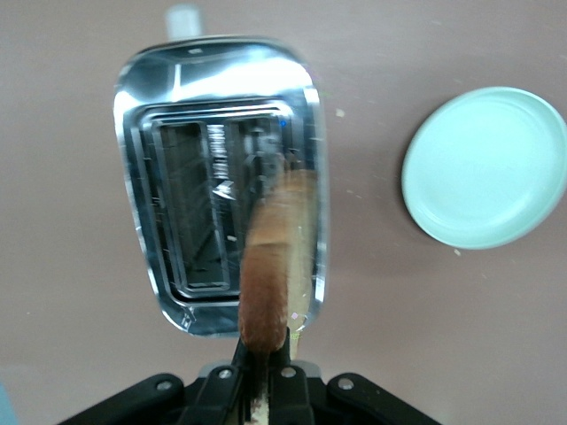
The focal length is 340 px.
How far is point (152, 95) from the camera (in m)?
0.241
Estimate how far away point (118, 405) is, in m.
0.099
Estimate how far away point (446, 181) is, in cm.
43.7
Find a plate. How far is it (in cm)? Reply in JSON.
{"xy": [485, 168], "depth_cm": 43.1}
